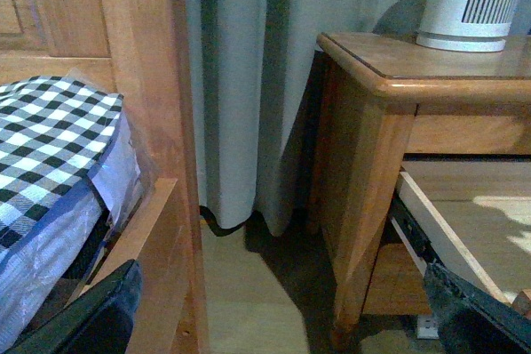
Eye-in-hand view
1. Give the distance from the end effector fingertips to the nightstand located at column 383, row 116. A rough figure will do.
About 345 mm.
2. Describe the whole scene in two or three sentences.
A wooden cabinet with an open drawer stands on the right, with a white round object on its top. On the left, a checked fabric with a blue edge lies by a wooden frame and post. A grey-blue curtain hangs in the background between them.
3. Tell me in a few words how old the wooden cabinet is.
Can't tell its age from the photo.
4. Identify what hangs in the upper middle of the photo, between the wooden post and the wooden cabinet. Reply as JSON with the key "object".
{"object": "curtain"}
